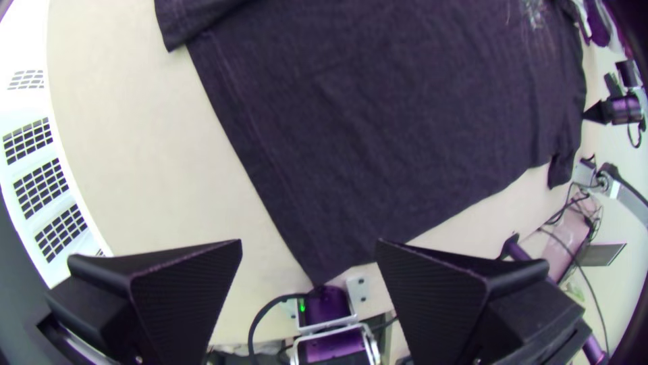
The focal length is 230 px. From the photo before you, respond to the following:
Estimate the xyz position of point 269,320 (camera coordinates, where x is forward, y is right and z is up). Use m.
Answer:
(0.291, -0.054, -0.191)

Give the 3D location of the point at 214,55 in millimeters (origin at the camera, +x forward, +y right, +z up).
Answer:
(158, -76, 107)

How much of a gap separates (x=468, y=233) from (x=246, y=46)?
0.344 m

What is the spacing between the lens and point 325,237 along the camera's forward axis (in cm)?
23.5

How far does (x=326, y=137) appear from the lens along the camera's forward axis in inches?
7.69

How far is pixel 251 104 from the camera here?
17.8 centimetres

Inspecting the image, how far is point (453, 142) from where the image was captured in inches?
8.14

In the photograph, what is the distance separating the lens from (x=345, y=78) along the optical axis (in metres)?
0.176

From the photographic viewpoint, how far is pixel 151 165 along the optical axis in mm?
190

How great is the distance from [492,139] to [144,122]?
1.228 ft

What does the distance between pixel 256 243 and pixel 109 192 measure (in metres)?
0.185

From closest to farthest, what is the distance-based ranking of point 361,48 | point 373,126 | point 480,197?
1. point 361,48
2. point 373,126
3. point 480,197

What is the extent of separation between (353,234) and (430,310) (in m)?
0.175

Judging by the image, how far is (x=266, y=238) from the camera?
232mm

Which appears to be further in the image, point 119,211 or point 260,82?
point 119,211

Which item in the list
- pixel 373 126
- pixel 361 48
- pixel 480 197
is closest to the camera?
pixel 361 48

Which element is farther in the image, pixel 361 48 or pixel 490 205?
pixel 490 205

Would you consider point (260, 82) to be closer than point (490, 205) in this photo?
Yes

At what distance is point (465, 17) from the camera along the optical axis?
150 millimetres

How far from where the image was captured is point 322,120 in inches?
7.45

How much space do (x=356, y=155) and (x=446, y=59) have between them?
136mm

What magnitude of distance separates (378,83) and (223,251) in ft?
0.573

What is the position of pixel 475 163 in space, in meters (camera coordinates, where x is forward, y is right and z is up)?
(0.219, 0.195, 0.027)
